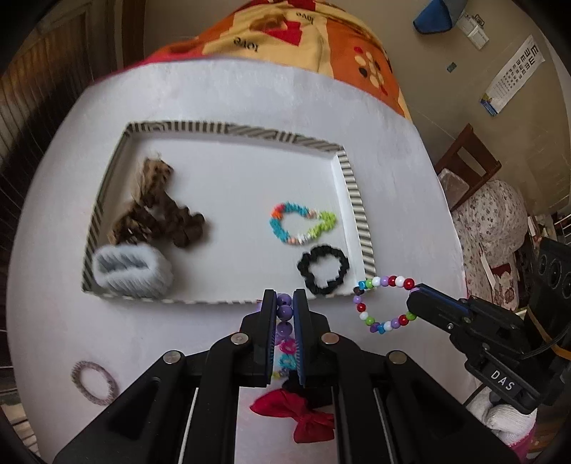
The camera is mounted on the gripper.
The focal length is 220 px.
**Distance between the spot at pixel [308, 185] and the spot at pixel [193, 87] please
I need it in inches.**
10.0

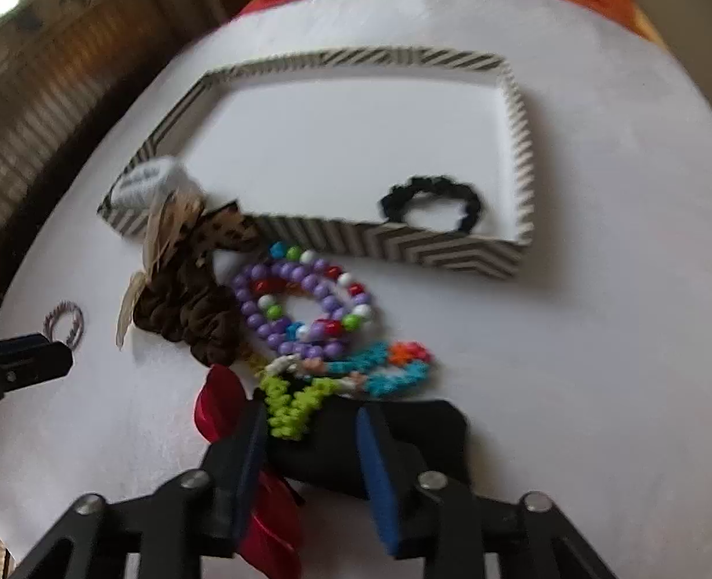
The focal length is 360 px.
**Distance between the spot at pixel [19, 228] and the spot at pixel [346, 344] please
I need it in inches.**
22.3

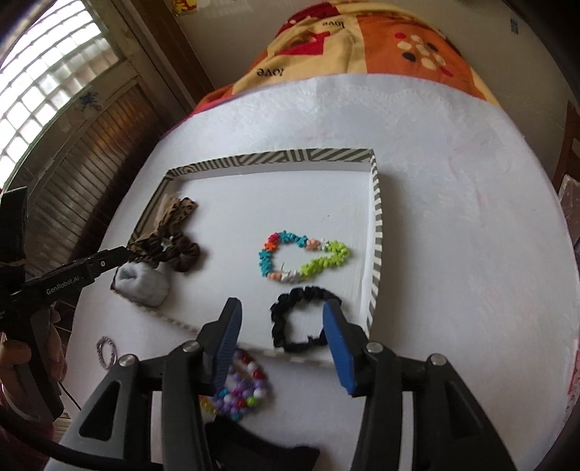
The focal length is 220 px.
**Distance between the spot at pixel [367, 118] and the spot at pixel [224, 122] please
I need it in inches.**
9.8

